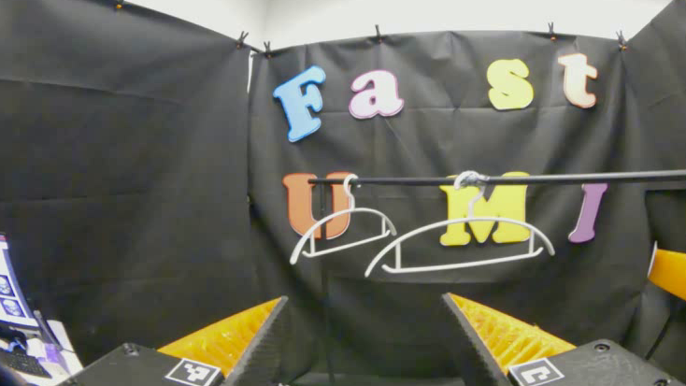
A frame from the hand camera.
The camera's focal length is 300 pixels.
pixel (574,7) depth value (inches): 36.5
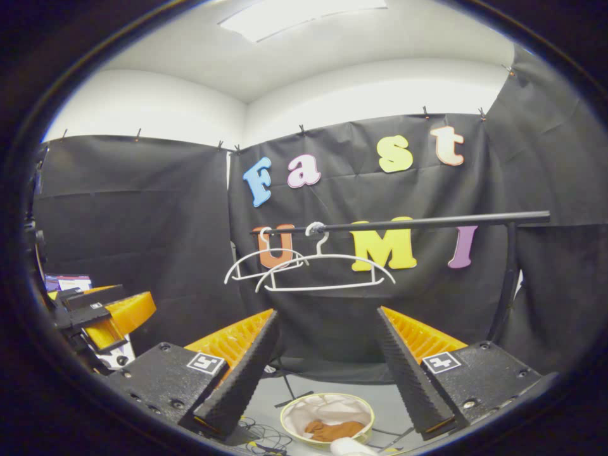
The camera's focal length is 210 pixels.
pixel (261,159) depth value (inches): 50.9
